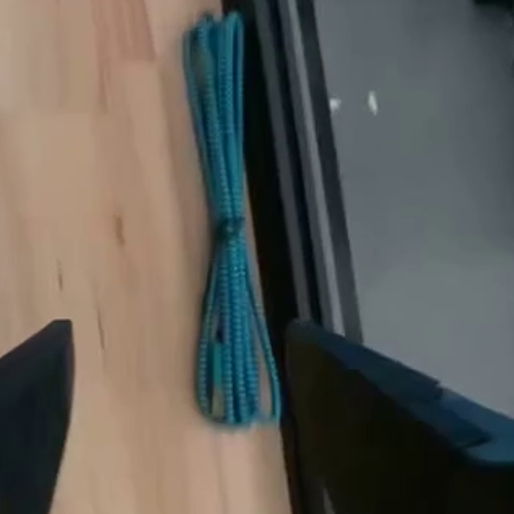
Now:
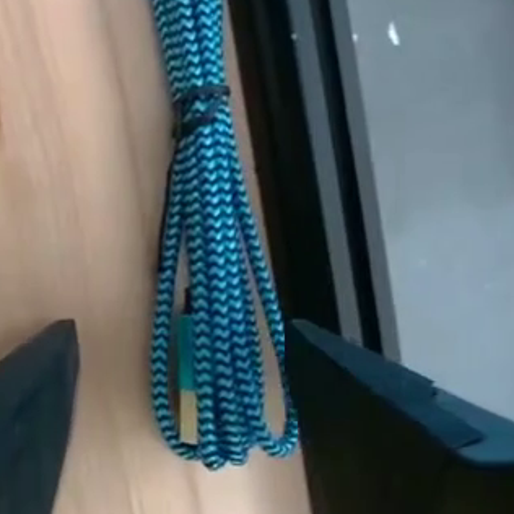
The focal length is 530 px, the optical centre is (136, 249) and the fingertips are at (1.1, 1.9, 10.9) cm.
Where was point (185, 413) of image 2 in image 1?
[215, 398]
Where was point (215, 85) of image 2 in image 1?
[238, 214]
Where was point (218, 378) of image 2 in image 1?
[236, 379]
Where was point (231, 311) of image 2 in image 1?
[244, 342]
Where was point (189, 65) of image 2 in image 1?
[224, 201]
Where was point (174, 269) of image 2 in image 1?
[212, 317]
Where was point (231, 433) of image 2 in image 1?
[242, 410]
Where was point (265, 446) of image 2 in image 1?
[261, 420]
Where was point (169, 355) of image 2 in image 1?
[208, 366]
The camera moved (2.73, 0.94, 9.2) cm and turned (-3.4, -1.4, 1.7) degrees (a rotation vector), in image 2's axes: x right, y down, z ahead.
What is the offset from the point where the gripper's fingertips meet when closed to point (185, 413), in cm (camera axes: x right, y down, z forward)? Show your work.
In image 1: (215, 398)
Lens distortion: small
Corrected for the turn = (215, 398) rotated by (3.4, 1.4, -1.7) degrees = (231, 363)
Disparity in y = 363 - 413 = -50 px
Pixels from centre = 363 - 249 = 114 px
Depth = (focal length * move down - pixels from centre * move ahead) / disparity = (530 * 0.94 - 114 * 9.2) / (-50) = (498.2 - 1048.8) / (-50) = -550.6 / (-50) = 11.0 cm
Right of the camera = (x - centre x) * depth / focal length = (185 - 136) * 11.0 / 530 = 1.0 cm
Down from the camera = (y - centre y) * depth / focal length = (413 - 249) * 11.0 / 530 = 3.4 cm
From the fingertips = (right, down, depth) - fingertips = (1.0, 3.4, 11.0) - (1.1, 1.9, 10.9) = (-0.1, 1.5, 0.1) cm
Between the fingers? maybe
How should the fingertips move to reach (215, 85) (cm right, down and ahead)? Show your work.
In image 1: (238, 214)
Lens distortion: small
Corrected for the turn = (238, 214) rotated by (3.4, 1.4, -1.7) degrees = (251, 179)
Disparity in y = 179 - 85 = 94 px
Pixels from centre = 179 - 249 = -70 px
Depth = (focal length * move down - pixels from centre * move ahead) / disparity = (530 * 0.94 - (-70) * 9.2) / 94 = (498.2 - (-644)) / 94 = 1142.2 / 94 = 12.2 cm
Right of the camera = (x - centre x) * depth / focal length = (215 - 136) * 12.2 / 530 = 1.8 cm
Down from the camera = (y - centre y) * depth / focal length = (85 - 249) * 12.2 / 530 = -3.8 cm
From the fingertips = (right, down, depth) - fingertips = (1.8, -3.8, 12.2) - (1.1, 1.9, 10.9) = (0.7, -5.7, 1.3) cm
Between the fingers? no
